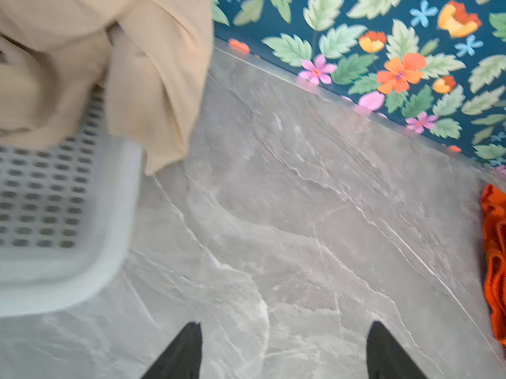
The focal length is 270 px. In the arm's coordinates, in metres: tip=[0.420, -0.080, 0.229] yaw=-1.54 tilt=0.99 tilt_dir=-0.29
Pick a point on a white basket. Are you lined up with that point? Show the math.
White basket: pixel (17, 209)
Where the gripper would land, going straight down: (188, 329)
Offset right in the picture ≈ -0.156 m
Offset up in the picture ≈ 0.088 m
Picture right, in the arm's axes = (cos(yaw), sin(yaw)) = (cos(-1.54), sin(-1.54)) = (0.031, -1.000)
Picture up, in the arm's axes = (-sin(yaw), cos(yaw)) = (1.000, 0.031)
Move = offset right * picture right + offset up * picture up = -0.156 * (0.031, -1.000) + 0.088 * (1.000, 0.031) = (0.083, 0.159) m
Goal = tip + move = (0.420, -0.080) + (0.083, 0.159) = (0.503, 0.079) m
Distance to move = sqrt(0.083^2 + 0.159^2) = 0.179 m
Lined up (within 0.02 m)? 0.179 >= 0.02, so no
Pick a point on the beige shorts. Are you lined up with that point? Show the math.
Beige shorts: pixel (37, 40)
Where the gripper would land, going straight down: (188, 329)
Offset right in the picture ≈ -0.165 m
Offset up in the picture ≈ 0.209 m
Picture right, in the arm's axes = (cos(yaw), sin(yaw)) = (cos(-1.54), sin(-1.54)) = (0.031, -1.000)
Picture up, in the arm's axes = (-sin(yaw), cos(yaw)) = (1.000, 0.031)
Move = offset right * picture right + offset up * picture up = -0.165 * (0.031, -1.000) + 0.209 * (1.000, 0.031) = (0.204, 0.171) m
Goal = tip + move = (0.420, -0.080) + (0.204, 0.171) = (0.624, 0.091) m
Distance to move = sqrt(0.204^2 + 0.171^2) = 0.266 m
Lined up (within 0.02 m)? 0.266 >= 0.02, so no
